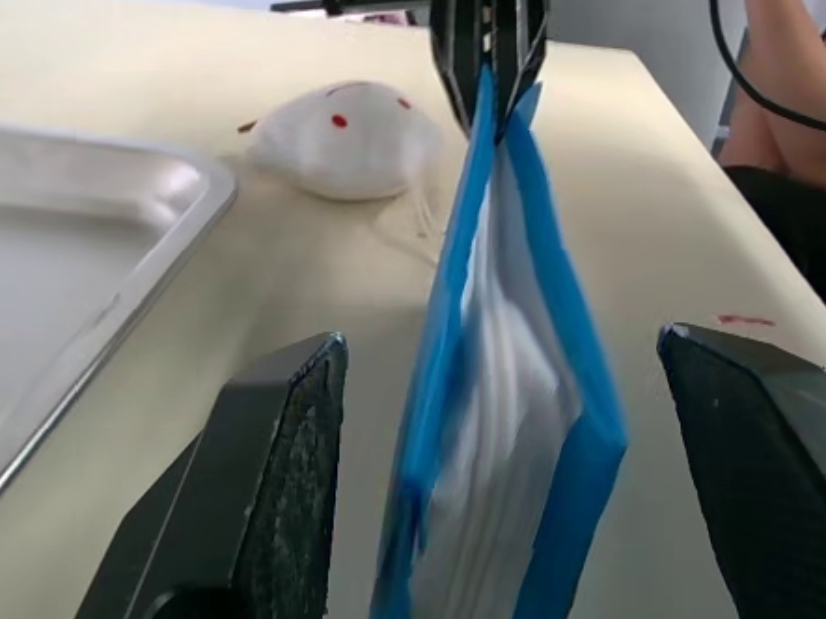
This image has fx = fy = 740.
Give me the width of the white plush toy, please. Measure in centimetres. Just about 5.3 centimetres.
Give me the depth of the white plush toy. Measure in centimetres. Maybe 31.6 centimetres.
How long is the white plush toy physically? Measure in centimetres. Roughly 8.7 centimetres.
